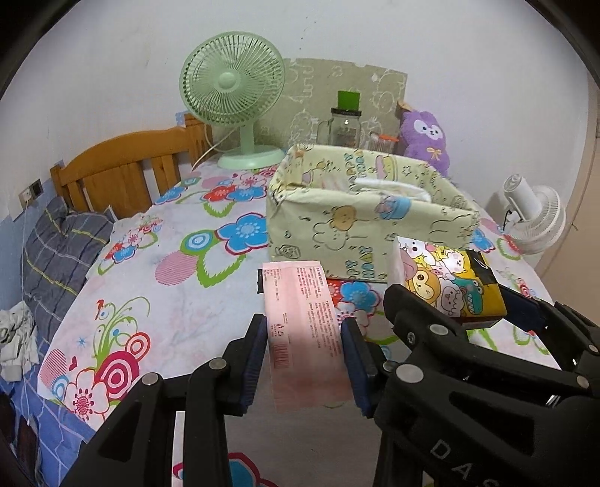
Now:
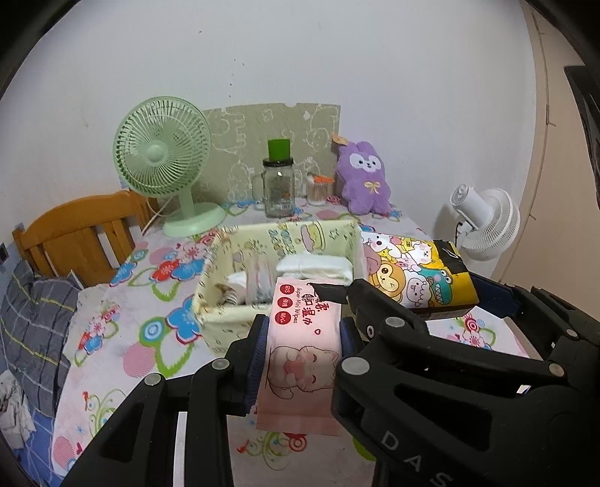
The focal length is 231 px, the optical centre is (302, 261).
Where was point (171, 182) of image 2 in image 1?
[238, 111]
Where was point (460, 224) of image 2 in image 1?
[510, 212]
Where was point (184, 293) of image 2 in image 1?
[239, 211]
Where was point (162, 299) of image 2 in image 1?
[214, 215]
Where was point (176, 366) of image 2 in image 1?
[220, 276]
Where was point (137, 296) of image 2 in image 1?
[184, 212]
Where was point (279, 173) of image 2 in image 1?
[347, 122]
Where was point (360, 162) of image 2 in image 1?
[424, 128]
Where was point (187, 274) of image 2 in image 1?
[243, 197]
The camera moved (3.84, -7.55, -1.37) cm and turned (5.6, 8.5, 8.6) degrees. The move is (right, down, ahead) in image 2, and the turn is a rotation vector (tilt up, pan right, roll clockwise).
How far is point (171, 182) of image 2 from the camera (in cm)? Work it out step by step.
Match in image 1: (238, 111)
Lens distortion: too large to triangulate
Estimated depth ≈ 38.0 cm
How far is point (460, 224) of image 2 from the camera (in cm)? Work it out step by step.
Match in image 1: (510, 212)
Lens distortion: too large to triangulate
Estimated depth ≈ 64.8 cm
